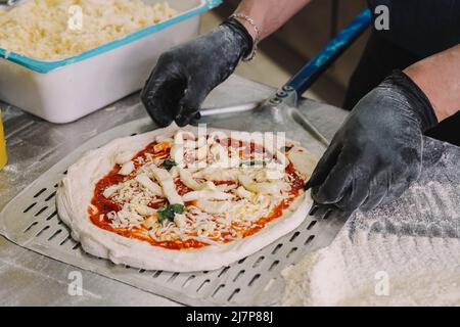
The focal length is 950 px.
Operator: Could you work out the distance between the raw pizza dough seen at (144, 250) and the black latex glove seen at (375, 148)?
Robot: About 27.8 centimetres.
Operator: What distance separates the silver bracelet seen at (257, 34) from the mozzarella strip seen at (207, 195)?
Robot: About 30.1 centimetres.
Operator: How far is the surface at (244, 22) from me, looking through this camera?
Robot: About 130.6 centimetres.
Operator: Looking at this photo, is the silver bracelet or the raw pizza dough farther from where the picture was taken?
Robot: The silver bracelet.
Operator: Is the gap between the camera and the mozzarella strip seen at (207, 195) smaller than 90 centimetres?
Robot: No.
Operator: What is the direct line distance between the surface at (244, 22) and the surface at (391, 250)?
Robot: About 41.1 centimetres.
